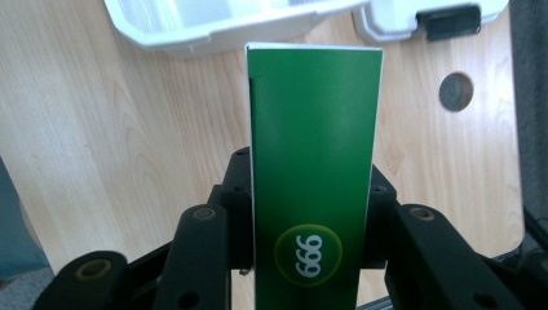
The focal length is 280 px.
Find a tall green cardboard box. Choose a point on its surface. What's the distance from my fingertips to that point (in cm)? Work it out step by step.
Where the fingertips would meet: pixel (295, 171), depth ≈ 11.2 cm
Tall green cardboard box: pixel (314, 82), depth ≈ 6.2 cm
Forward = object depth - fingertip depth = 6.2 - 11.2 = -5.0 cm
Right of the fingertips ≈ 0.0 cm
Down from the fingertips ≈ -2.3 cm
Straight-line distance = √(forward² + right² + down²) = √((-5.0)² + 0.0² + (-2.3)²) = 5.5 cm
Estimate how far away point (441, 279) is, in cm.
5.2
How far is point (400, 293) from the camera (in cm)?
6.9
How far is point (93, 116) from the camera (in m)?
0.286
